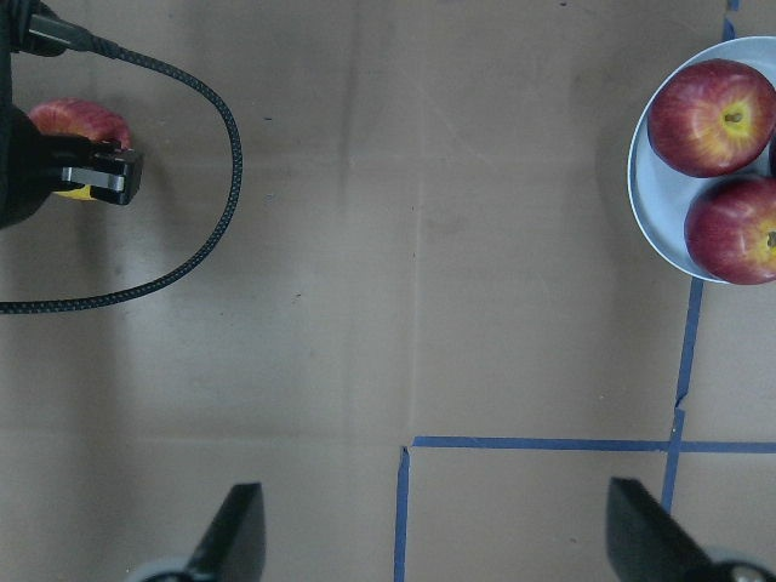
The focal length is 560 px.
If I add a logo on one half, which half keeps it off the part of the plate at pixel <661, 190>, left or right? left
Suppose the apple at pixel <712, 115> moved straight down the image without any sideways drift. Would it end up in the right half of the frame? yes
